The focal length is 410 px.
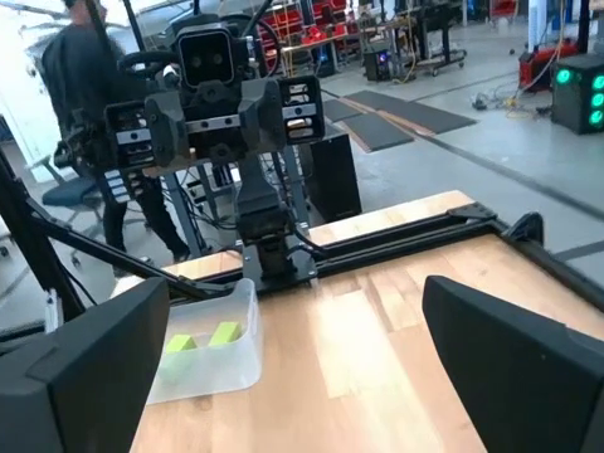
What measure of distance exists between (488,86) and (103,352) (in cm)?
553.0

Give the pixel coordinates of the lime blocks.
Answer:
(227,332)

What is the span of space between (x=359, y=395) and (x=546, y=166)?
2.866 meters

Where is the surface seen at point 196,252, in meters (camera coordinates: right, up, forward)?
(-0.574, -0.140, 2.174)

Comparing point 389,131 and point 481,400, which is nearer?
point 481,400

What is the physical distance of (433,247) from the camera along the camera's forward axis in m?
0.702

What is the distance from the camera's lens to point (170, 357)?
482mm

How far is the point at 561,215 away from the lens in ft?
7.392

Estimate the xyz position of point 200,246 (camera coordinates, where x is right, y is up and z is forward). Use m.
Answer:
(-0.563, -0.107, 2.214)

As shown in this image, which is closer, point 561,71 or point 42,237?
point 42,237

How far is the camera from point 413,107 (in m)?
4.828

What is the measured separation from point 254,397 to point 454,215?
466 mm

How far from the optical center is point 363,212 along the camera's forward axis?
2.742 metres

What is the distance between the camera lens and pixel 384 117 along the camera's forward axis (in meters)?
4.725

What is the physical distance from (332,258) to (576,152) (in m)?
2.911

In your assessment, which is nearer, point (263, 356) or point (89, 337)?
point (89, 337)

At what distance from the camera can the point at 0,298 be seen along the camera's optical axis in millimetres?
2656

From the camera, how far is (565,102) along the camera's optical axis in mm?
3368
